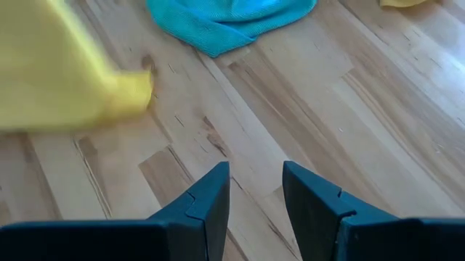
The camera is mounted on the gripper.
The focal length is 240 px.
Reaching the yellow towel near (x=63, y=90) means the fingers travel 186 mm to the left, 11 mm up and 138 mm forward.
To line up with the teal-blue microfiber towel near (x=219, y=25), the gripper must shift left.
The remaining forward travel before the fingers are even with the teal-blue microfiber towel near (x=219, y=25) is 203 mm.
For the arm to point straight at the teal-blue microfiber towel near (x=219, y=25), its up/down shift in the gripper's own frame is 74 mm up.
